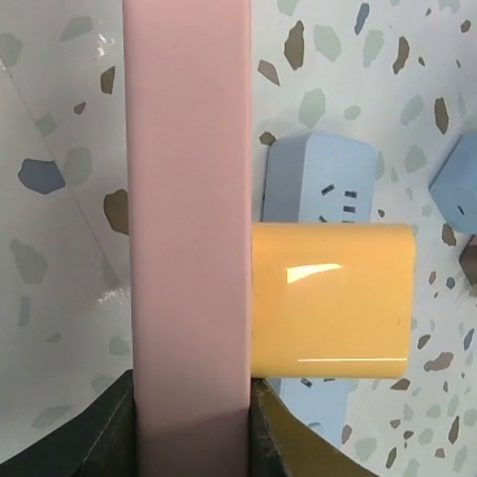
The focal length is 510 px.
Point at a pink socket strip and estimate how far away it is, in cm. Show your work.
Position in the image: (186, 26)
Edges: (133, 288), (250, 288)
Apparent size = 250 - 133 = 117 px
Actual size ~ 2.5 cm
Distance = focal length * actual size / apparent size = 510 * 2.5 / 117 = 10.9 cm
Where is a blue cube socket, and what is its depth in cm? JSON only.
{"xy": [472, 187], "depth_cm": 27.6}
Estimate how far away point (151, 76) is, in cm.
10.3
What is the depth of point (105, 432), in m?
0.098
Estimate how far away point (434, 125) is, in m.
0.288
